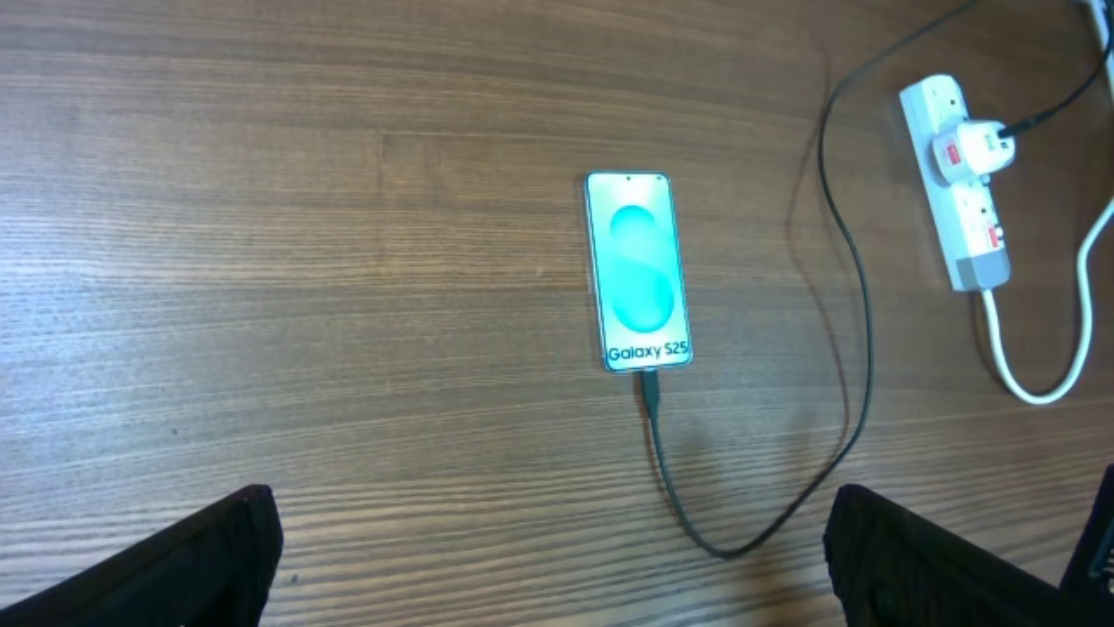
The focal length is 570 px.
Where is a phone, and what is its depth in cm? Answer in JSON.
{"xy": [632, 218], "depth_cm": 41.6}
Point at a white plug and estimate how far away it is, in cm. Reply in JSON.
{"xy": [972, 154], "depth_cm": 48.9}
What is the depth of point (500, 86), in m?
0.40
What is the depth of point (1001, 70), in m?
0.61
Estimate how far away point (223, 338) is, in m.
0.32
